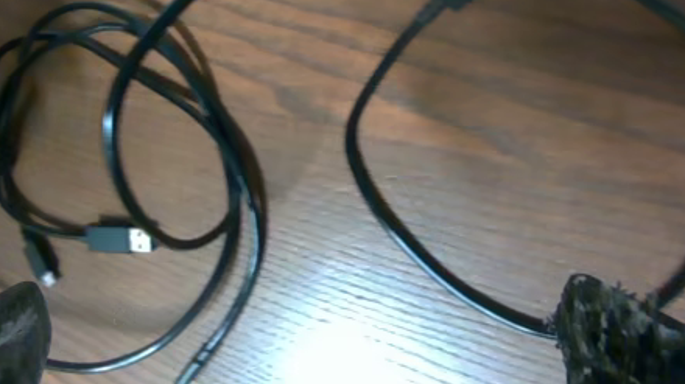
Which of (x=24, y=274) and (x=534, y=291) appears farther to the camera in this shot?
(x=24, y=274)

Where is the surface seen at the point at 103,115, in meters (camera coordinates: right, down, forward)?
(-0.126, -0.040, 0.253)

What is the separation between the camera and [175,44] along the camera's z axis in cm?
24.0

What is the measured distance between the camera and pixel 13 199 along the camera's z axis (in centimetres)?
27.7

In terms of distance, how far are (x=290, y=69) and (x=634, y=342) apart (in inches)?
6.89

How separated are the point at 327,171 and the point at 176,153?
0.08m

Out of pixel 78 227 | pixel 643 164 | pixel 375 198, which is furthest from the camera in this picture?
pixel 78 227

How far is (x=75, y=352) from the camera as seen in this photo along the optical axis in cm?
26.5

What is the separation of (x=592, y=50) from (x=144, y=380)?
0.25 metres

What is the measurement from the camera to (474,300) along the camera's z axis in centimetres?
20.4

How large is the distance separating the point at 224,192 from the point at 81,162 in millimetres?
91

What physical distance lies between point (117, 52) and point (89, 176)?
0.07 m

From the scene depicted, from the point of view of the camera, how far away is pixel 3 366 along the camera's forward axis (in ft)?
0.26

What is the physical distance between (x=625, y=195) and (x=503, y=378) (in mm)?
81

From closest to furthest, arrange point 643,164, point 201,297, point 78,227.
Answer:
point 643,164 → point 201,297 → point 78,227

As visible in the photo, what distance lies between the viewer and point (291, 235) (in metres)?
0.23

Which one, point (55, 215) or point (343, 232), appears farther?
point (55, 215)

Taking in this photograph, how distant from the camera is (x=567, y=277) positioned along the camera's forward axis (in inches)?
7.62

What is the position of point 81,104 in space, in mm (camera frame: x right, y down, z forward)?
(-142, -47, 260)

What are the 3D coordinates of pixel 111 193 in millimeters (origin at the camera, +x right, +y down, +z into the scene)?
(-122, 1, 255)

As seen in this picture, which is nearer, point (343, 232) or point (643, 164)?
point (643, 164)

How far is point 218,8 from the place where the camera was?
0.762ft

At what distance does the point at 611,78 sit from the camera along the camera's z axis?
0.19 m
